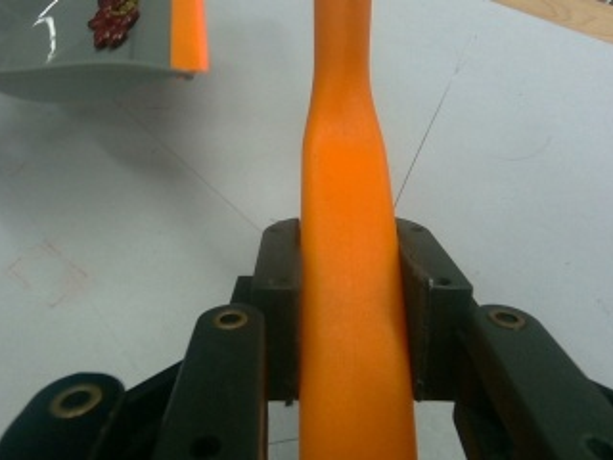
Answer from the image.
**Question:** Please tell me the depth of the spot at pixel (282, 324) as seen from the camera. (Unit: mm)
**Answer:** Approx. 78 millimeters

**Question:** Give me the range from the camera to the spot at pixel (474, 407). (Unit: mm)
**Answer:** Approx. 71 millimeters

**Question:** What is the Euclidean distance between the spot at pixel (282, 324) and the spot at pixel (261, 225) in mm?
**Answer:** Approx. 161 millimeters

